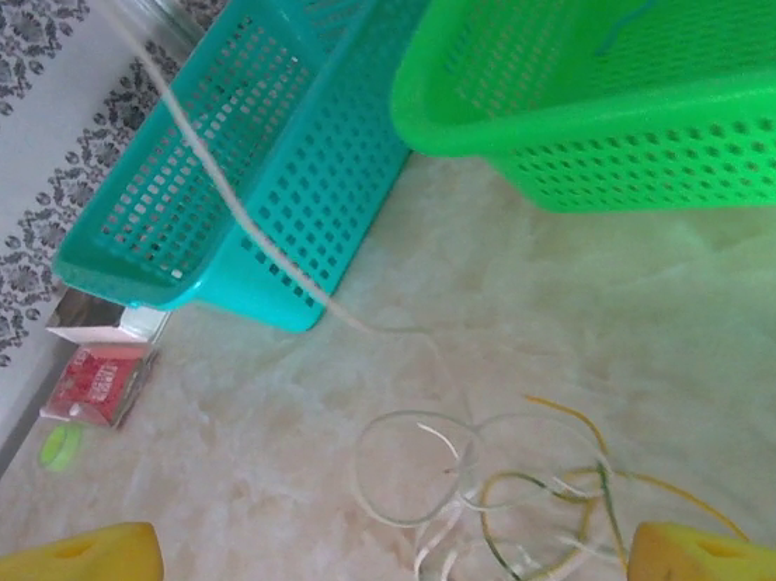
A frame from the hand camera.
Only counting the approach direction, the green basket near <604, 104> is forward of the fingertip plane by 13.3 centimeters.
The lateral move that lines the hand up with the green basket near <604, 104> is 7.1 centimeters right.
